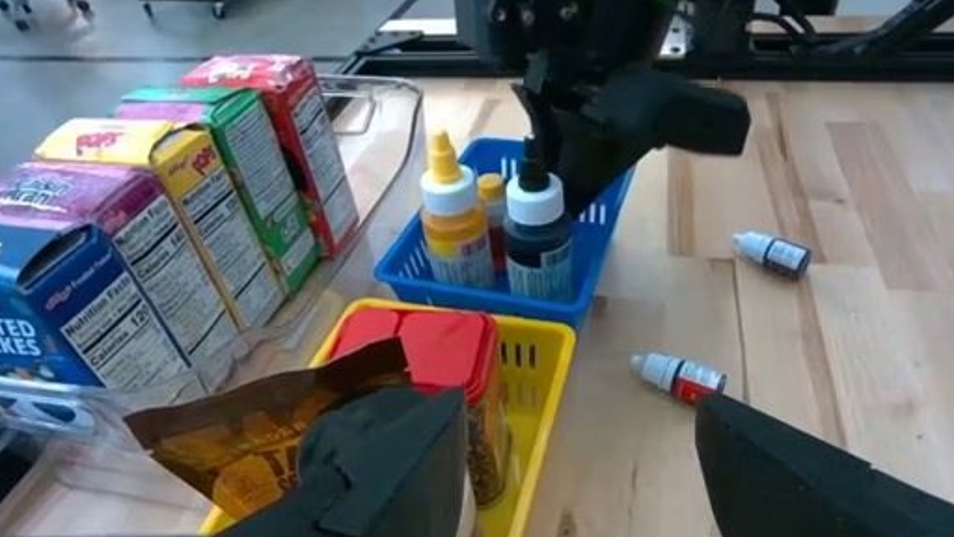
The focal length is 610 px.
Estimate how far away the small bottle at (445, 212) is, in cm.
30.5
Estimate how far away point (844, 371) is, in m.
0.32
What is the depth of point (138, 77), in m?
2.94
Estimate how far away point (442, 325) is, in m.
0.24
